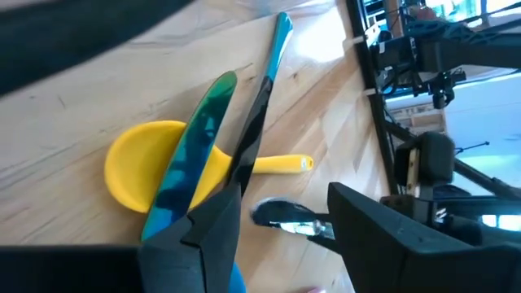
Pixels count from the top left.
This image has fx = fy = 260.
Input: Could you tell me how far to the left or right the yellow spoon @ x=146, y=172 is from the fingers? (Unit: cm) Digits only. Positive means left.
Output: 6.0
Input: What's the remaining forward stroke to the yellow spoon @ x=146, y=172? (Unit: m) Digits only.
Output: 0.006
